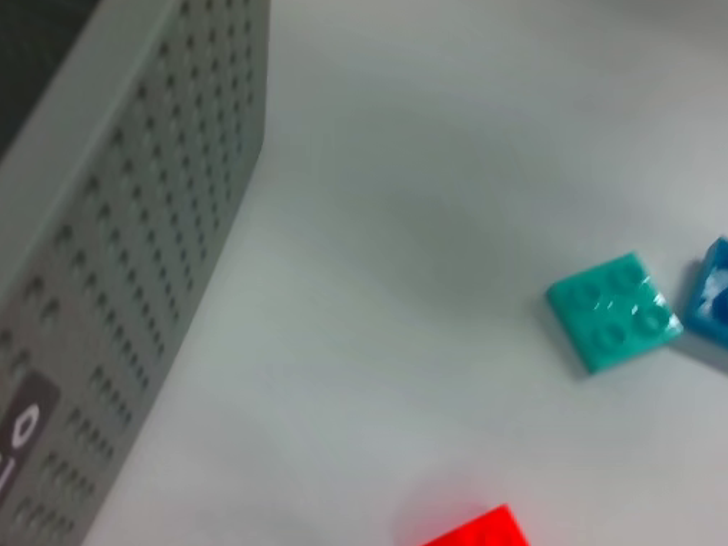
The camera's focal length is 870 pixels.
The depth at pixel [454, 200] is 30.5 cm.
Looking at pixel [0, 216] and pixel [140, 101], what sits nearer the lens is pixel [0, 216].
Measured from the camera, the farther of pixel [108, 107] and pixel [649, 206] is pixel [649, 206].
Seen from the camera, of pixel [461, 43] and pixel [216, 199] the further one is pixel [461, 43].
The vector from pixel [649, 206] to pixel [108, 107] has a length of 23.1 cm.
